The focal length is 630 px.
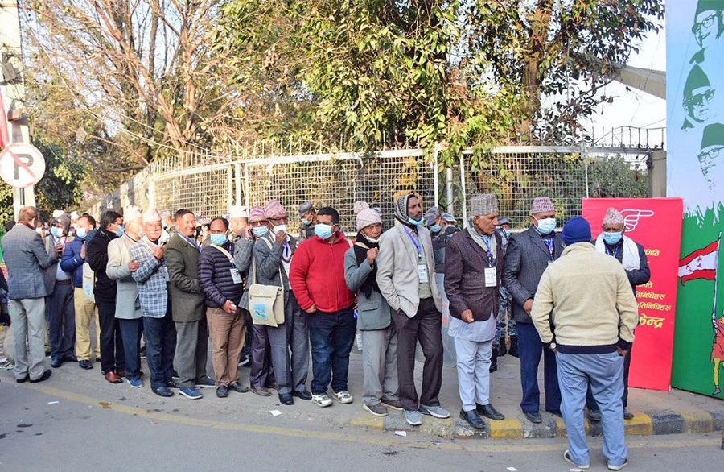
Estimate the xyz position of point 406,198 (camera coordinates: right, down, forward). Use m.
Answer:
(0.42, -0.35, 5.95)

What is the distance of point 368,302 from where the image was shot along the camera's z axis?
6023 mm

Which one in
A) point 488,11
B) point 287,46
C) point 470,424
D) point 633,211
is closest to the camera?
point 470,424

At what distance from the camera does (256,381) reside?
6.74m

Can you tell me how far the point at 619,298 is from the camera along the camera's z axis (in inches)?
187

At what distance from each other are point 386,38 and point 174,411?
6.11m

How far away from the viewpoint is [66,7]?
1627 centimetres

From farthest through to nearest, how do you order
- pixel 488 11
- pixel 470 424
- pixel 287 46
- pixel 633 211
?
pixel 287 46 → pixel 488 11 → pixel 633 211 → pixel 470 424

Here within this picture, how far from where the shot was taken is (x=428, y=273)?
592 cm

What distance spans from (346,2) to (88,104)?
11423 millimetres

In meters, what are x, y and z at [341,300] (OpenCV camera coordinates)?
(-0.20, 0.64, 6.27)

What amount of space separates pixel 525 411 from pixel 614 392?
1.19m

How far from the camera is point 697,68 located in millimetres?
6348

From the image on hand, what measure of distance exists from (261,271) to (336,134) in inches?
191

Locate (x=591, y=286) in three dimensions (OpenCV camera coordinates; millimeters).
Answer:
(1698, 372, 4641)

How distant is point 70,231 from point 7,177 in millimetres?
1608

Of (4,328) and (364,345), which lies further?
(4,328)

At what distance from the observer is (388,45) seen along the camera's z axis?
952 cm

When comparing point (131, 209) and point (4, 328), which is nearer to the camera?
point (131, 209)

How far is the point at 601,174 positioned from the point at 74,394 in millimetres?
7821

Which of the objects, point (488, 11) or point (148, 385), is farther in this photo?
point (488, 11)

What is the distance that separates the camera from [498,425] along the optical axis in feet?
18.5

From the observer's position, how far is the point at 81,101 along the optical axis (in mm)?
17625
